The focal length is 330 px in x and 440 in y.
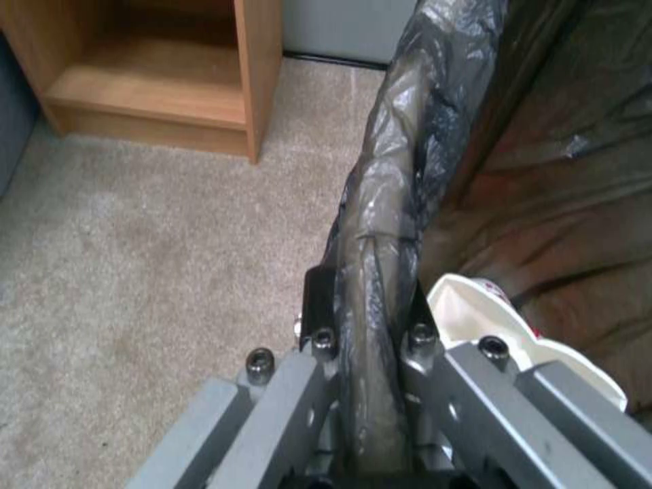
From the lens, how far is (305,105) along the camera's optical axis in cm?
79.0

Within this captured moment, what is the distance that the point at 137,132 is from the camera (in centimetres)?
67.5

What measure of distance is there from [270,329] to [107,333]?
0.781ft

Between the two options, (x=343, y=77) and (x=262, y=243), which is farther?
(x=343, y=77)

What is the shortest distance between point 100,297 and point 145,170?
0.219 metres

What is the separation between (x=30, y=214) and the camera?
0.565 meters

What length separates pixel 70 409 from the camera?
431 millimetres

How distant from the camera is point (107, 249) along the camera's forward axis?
0.553 meters

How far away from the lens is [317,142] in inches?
28.82

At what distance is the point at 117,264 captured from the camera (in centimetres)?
54.2

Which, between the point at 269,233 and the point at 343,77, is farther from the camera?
the point at 343,77

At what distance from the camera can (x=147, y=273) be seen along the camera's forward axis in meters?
0.541

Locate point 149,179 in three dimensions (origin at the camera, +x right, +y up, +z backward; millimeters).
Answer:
(-344, 98, -638)

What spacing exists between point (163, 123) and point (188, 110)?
0.062m

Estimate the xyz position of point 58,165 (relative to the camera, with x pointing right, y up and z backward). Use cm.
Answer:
(-51.3, 11.7, -62.4)

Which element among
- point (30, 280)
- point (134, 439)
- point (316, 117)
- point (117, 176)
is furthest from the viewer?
point (316, 117)

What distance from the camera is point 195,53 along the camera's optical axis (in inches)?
29.05

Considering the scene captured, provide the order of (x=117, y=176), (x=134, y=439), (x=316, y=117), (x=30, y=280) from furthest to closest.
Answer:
1. (x=316, y=117)
2. (x=117, y=176)
3. (x=30, y=280)
4. (x=134, y=439)

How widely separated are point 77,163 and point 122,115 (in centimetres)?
10.8

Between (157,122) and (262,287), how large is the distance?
35.1 cm

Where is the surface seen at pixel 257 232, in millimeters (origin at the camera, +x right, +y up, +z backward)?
(-127, 20, -601)

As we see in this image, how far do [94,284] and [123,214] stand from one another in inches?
4.39
